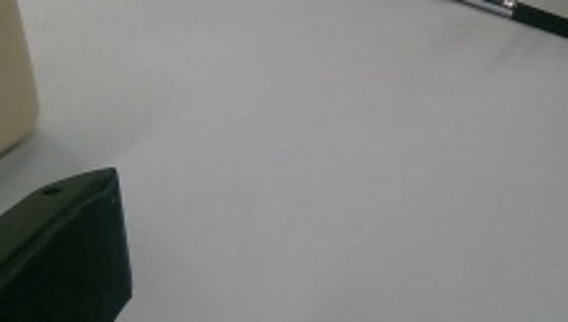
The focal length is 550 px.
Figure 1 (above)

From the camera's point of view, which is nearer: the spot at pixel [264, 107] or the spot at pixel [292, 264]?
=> the spot at pixel [292, 264]
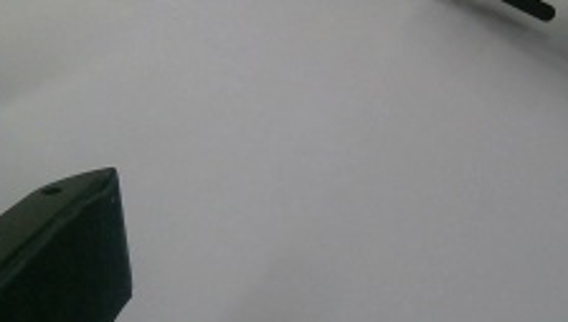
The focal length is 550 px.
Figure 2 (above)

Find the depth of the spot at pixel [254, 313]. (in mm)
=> About 181 mm.
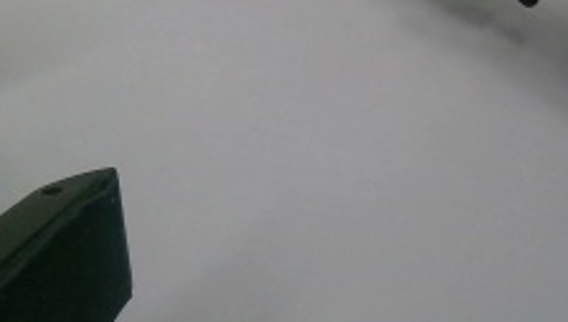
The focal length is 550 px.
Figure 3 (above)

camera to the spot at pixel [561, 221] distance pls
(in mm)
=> 267 mm.
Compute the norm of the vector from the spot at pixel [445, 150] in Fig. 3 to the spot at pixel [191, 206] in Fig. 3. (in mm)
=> Around 137 mm, point to point.
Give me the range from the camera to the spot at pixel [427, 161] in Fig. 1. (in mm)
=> I'd estimate 269 mm.
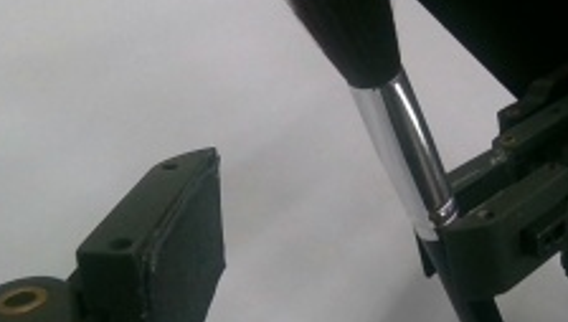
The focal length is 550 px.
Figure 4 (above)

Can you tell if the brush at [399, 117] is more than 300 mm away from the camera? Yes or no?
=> No.
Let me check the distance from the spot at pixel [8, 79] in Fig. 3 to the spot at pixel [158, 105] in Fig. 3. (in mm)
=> Approximately 54 mm.
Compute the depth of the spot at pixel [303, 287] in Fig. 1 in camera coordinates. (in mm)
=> Maybe 205 mm.
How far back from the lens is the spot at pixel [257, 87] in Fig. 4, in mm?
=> Around 312 mm.
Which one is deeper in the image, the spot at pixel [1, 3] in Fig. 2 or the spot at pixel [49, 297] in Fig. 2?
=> The spot at pixel [1, 3] in Fig. 2, I'd say.
